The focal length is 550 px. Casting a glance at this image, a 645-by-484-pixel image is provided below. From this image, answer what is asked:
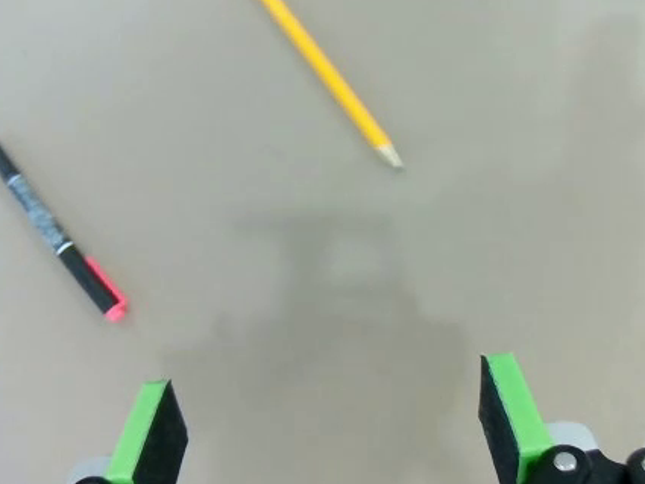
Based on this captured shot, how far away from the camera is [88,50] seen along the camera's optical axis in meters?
0.293

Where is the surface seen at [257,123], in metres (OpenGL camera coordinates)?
(-0.035, 0.064, -0.292)

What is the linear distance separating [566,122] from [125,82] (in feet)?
0.837

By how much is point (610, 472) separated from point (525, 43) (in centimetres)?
26.6

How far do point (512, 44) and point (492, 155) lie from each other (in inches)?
2.71

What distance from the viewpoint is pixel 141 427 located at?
4.72 inches

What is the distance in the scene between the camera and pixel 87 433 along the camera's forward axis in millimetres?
285

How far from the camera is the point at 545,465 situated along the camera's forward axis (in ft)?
0.308

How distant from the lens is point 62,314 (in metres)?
0.287

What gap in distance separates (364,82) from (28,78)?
20.3cm

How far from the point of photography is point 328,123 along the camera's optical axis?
29.2 cm

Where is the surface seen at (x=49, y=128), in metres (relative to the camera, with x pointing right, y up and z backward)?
(-0.160, 0.066, -0.291)

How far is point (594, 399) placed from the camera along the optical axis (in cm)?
28.8

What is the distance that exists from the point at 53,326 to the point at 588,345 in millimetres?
306

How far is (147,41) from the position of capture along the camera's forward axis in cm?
29.3

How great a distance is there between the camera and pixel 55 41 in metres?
0.293

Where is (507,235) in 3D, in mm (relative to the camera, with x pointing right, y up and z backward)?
(101, 3, -291)

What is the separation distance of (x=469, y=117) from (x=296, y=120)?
0.095m
